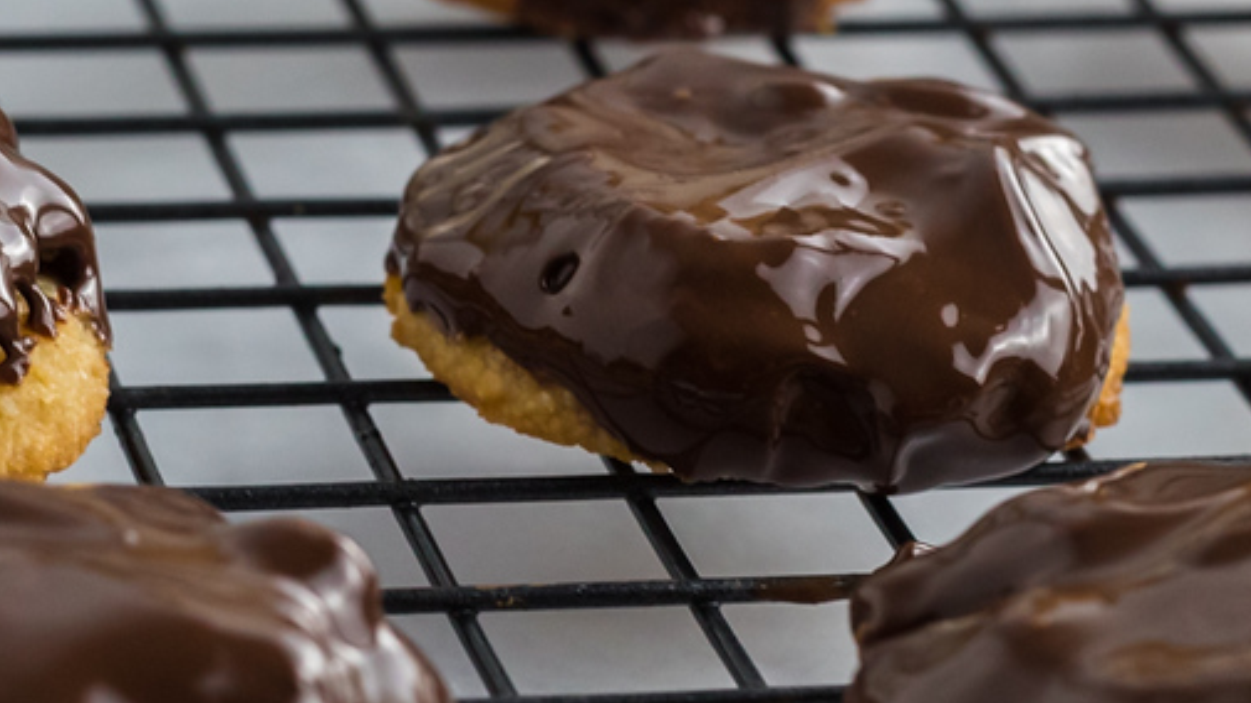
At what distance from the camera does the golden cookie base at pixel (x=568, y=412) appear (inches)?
12.9 in
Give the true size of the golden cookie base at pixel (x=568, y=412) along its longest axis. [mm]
52 mm
